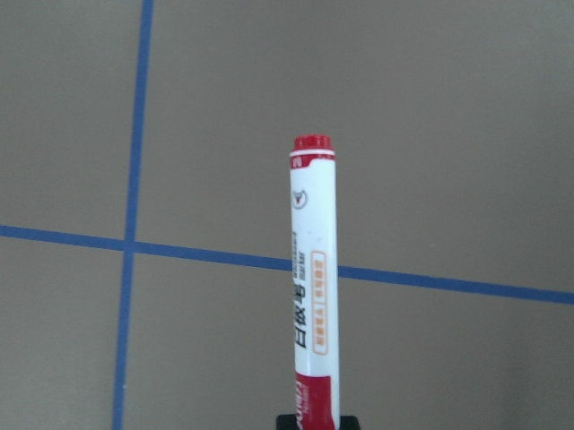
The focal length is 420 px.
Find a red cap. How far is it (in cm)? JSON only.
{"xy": [308, 141], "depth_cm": 12.3}
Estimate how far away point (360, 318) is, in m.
0.361
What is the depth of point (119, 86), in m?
0.368
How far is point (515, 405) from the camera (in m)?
0.353
